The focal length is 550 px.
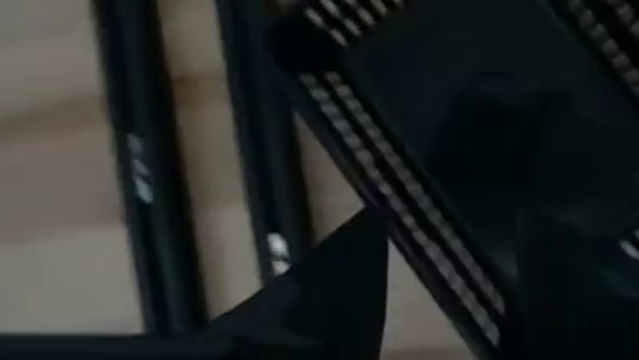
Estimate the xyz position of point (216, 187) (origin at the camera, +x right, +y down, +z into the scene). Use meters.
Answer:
(-0.043, 0.003, 0.245)

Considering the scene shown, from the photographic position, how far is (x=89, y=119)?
0.25m

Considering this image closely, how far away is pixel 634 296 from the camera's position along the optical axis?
0.06 meters

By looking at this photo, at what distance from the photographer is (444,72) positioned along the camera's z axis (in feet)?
0.71

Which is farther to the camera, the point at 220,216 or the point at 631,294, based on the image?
the point at 220,216

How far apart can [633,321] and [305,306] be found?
0.04m

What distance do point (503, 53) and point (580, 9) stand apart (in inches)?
1.32

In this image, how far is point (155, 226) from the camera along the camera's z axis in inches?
9.44

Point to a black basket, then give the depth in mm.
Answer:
[542, 118], 207 mm

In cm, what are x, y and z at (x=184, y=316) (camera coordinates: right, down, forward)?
(-5.4, 5.5, 24.0)

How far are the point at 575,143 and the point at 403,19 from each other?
0.278 ft

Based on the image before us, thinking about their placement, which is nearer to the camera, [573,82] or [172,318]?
[573,82]

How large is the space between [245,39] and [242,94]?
2.2 centimetres

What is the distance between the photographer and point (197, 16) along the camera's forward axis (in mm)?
238

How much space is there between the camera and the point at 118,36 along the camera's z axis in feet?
0.78

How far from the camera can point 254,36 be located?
0.729ft

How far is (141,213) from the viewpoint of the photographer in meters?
0.24
